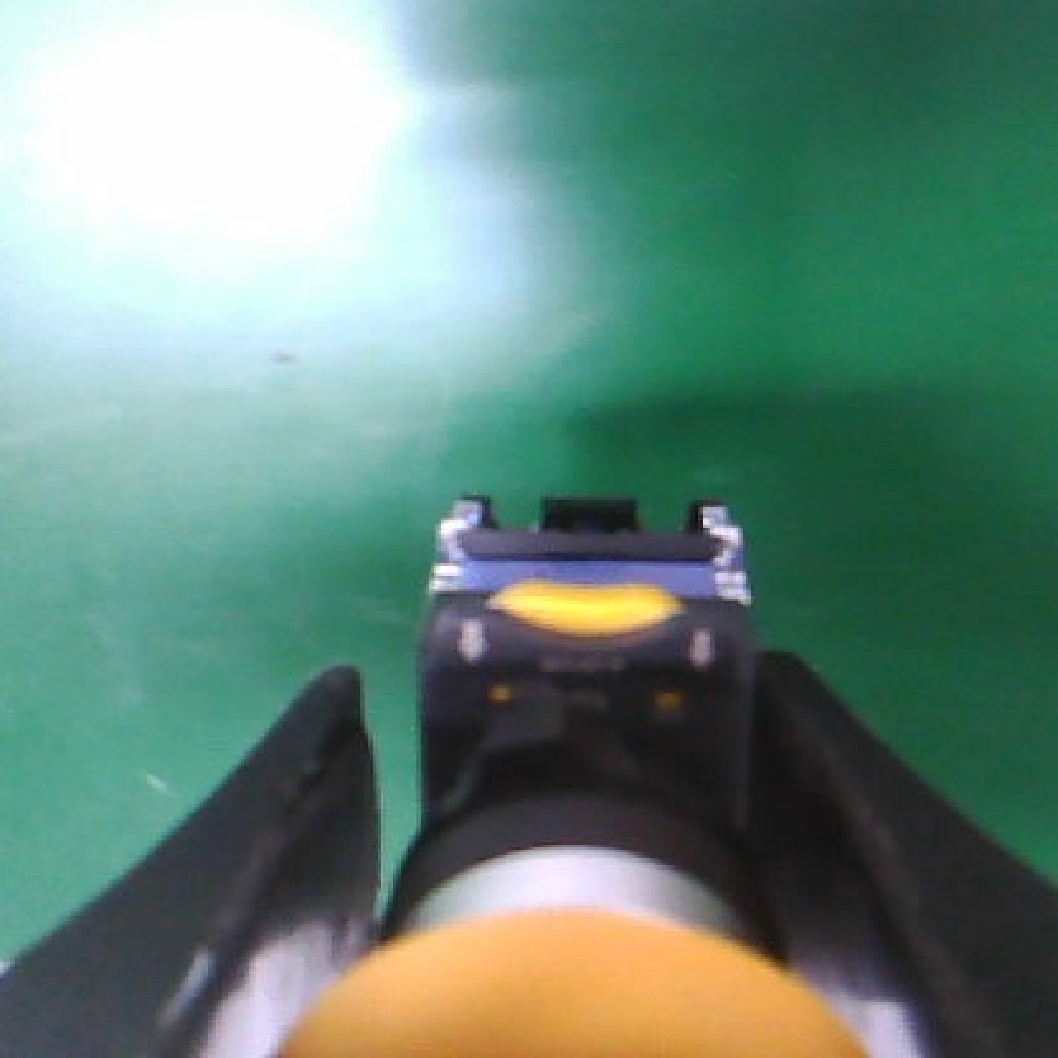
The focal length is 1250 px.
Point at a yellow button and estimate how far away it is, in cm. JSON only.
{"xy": [589, 612], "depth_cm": 10.4}
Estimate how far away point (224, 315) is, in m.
0.159
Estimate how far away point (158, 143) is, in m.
0.154
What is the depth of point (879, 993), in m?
0.075
